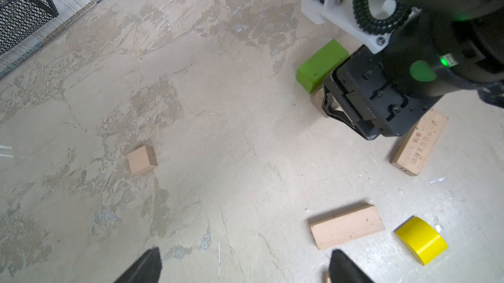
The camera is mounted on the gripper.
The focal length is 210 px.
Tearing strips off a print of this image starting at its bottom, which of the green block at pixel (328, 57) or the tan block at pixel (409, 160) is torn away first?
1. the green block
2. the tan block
2. the tan block
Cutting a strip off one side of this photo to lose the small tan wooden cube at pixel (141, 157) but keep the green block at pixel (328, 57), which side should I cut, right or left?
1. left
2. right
1. left
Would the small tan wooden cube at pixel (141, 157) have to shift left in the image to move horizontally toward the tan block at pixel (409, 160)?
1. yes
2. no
2. no
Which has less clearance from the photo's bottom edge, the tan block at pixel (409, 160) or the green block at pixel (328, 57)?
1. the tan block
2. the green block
1. the tan block
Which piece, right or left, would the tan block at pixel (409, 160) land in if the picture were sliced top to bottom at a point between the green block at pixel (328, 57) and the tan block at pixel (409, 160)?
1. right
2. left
1. right
